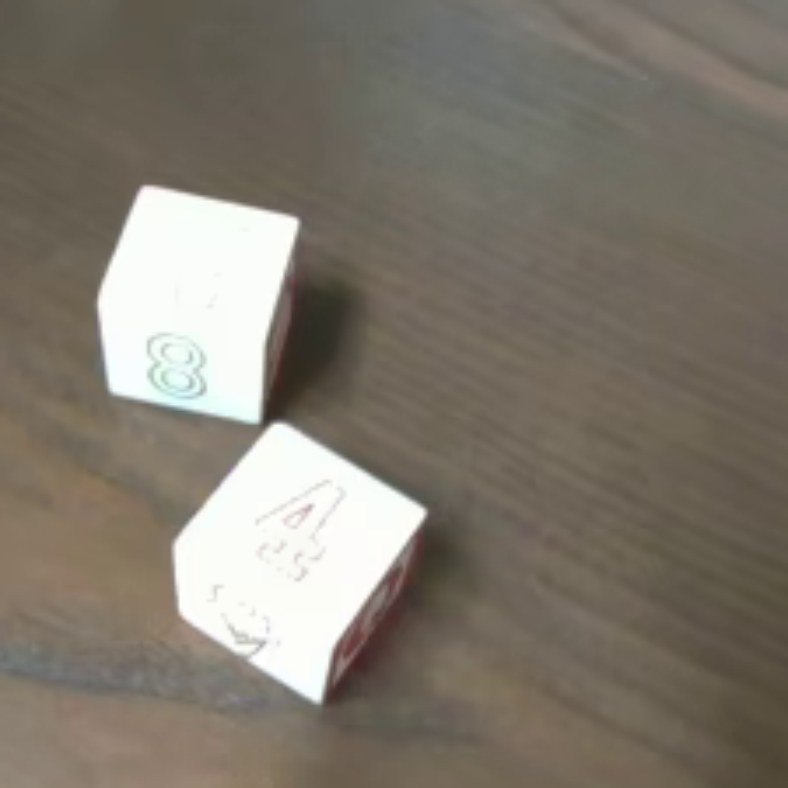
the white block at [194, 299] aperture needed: 3 cm
